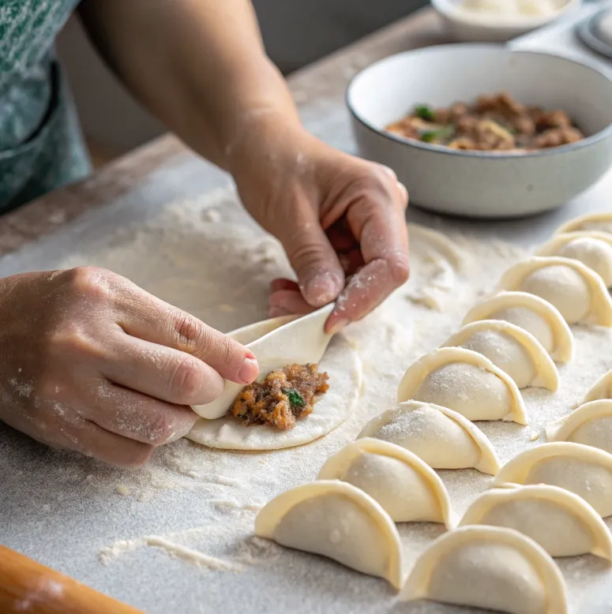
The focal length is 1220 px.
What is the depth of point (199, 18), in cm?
88.6
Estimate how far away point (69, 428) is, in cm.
66.8
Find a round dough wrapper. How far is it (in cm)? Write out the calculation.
Location: (305, 426)
Edge pixels: (210, 447), (360, 376)
Apparent size = sqrt((360 - 210)**2 + (447 - 376)**2) = 166 px
True size ~ 9.8 cm
Depth = focal length * true size / apparent size = 1220 * 9.8 / 166 = 72.0 cm
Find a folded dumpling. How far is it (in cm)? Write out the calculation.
Location: (489, 573)
Edge pixels: (414, 565), (565, 582)
Apparent size = sqrt((565 - 414)**2 + (582 - 565)**2) = 152 px
True size ~ 7.6 cm
Depth = focal length * true size / apparent size = 1220 * 7.6 / 152 = 61.0 cm
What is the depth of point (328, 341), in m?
0.784
